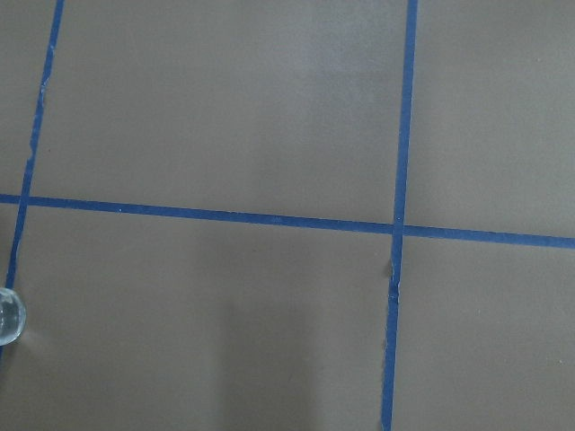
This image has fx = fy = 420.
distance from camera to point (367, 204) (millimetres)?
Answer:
Point (367, 204) sits about 415 millimetres away.
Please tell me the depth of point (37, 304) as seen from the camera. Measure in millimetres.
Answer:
Depth: 439 millimetres.
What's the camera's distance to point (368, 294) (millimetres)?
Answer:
Roughly 404 millimetres from the viewpoint.
